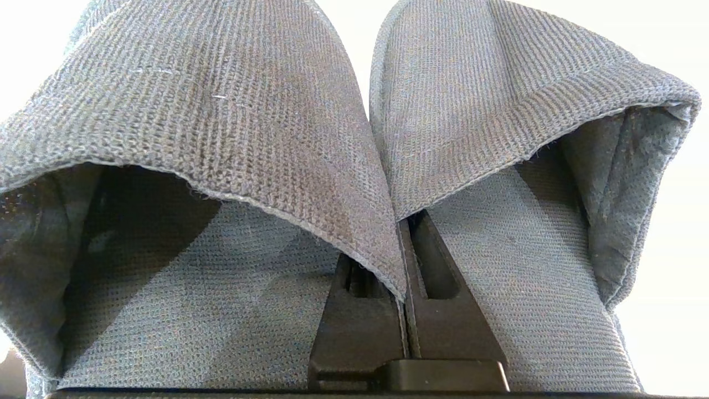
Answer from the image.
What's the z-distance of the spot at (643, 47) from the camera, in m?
about 0.517 m
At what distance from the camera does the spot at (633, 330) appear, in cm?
about 57.8 cm
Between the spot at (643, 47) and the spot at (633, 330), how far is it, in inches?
about 17.3 in
